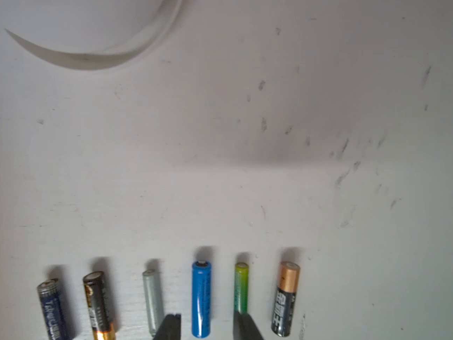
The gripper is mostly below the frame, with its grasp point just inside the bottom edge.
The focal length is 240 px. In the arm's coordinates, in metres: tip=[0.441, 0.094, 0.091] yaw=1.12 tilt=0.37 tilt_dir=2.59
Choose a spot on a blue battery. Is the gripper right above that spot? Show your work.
Blue battery: at (201, 298)
Where the gripper would land: (201, 259)
Offset right in the image ≈ 0.000 m
Offset up in the image ≈ -0.025 m
Image right, in the arm's axes = (cos(yaw), sin(yaw)) = (cos(1.12), sin(1.12)) = (0.436, 0.900)
Image up, in the arm's axes = (-sin(yaw), cos(yaw)) = (-0.900, 0.436)
Move = offset right × image right + offset up × image up = 0.000 × (0.436, 0.900) + (-0.025) × (-0.900, 0.436) = (0.023, -0.011) m
Goal = tip + move = (0.441, 0.094) + (0.023, -0.011) = (0.464, 0.083) m
Length of the move = √(0.023² + (-0.011)²) = 0.025 m
Lined up (within 0.02 m)? 0.025 ≥ 0.02, so no
